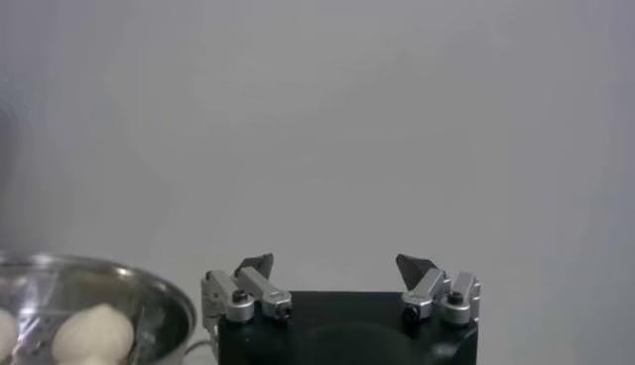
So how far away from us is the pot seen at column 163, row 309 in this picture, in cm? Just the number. 40.8
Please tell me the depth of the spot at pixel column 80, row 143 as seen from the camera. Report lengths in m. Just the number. 0.823
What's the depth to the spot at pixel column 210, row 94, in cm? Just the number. 67.7
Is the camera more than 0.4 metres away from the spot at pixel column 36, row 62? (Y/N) Y
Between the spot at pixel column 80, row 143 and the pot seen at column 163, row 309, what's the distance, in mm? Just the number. 643
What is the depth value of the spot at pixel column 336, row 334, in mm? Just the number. 131
